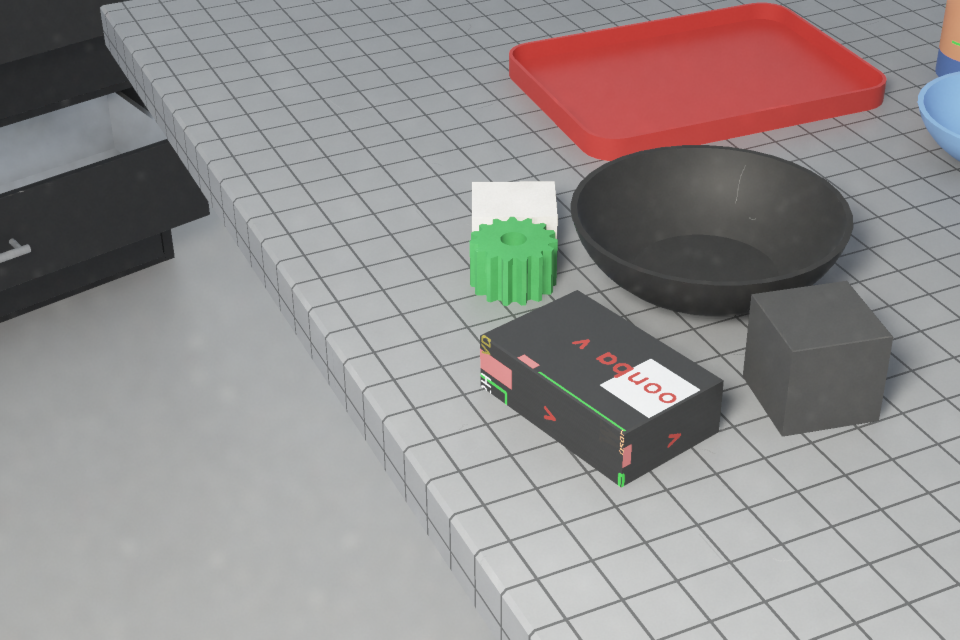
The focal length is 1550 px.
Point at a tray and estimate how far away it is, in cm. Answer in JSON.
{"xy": [693, 79], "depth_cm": 89.7}
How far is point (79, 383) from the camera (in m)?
2.146
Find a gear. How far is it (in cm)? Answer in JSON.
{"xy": [513, 261], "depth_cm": 69.7}
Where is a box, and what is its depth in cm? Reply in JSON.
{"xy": [601, 386], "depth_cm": 60.8}
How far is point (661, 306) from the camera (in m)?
0.683
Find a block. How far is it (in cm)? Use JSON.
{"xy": [816, 357], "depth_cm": 60.6}
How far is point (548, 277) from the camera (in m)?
0.709
